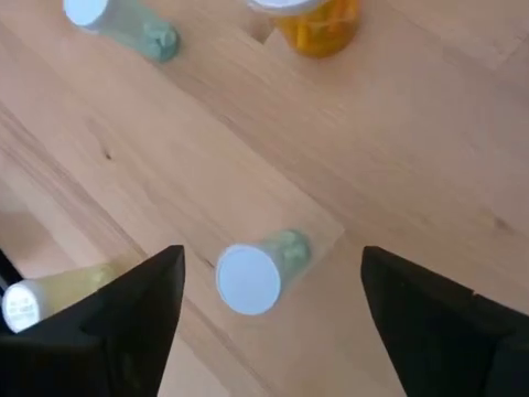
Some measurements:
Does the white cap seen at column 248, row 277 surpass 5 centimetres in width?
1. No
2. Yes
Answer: 1
